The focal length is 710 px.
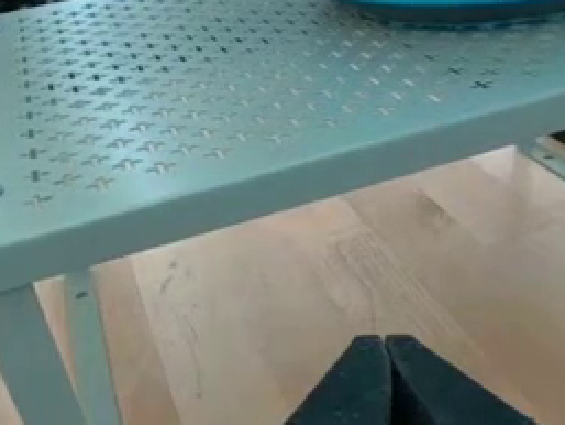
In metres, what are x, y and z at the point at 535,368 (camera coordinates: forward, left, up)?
(0.311, -0.114, -0.070)

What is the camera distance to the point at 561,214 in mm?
411

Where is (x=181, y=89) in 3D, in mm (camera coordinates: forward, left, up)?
(237, 33, 40)

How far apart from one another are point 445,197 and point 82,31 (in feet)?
0.791

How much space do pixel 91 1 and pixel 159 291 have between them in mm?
157

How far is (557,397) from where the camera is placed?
11.65 inches

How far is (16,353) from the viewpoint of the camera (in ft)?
0.595

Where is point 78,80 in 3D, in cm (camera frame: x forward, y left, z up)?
(25.6, 7.2, 4.6)

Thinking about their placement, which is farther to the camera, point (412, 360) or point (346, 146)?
point (346, 146)

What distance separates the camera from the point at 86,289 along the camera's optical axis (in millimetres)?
409

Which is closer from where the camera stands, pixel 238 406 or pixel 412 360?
pixel 412 360

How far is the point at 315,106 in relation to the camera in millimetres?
211

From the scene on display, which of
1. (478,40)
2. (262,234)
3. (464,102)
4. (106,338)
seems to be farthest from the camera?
(262,234)

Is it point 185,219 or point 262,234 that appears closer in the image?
point 185,219

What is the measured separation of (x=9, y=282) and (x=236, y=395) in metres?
0.174

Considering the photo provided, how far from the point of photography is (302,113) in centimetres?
20.7

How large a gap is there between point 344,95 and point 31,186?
0.092 metres

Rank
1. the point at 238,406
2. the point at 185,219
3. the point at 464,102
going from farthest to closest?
the point at 238,406, the point at 464,102, the point at 185,219

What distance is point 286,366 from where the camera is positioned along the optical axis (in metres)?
0.335

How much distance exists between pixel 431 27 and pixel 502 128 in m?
0.074

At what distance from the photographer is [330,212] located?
1.472 feet

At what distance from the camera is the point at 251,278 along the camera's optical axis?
0.401 m

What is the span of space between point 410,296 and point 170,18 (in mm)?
180
